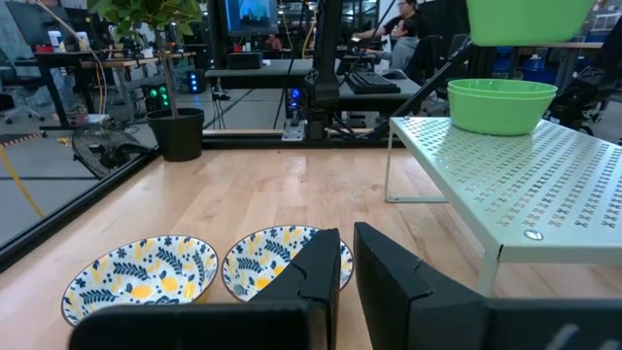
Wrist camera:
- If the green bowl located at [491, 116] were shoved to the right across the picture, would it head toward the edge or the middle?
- The edge
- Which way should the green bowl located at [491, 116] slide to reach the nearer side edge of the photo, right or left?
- Right
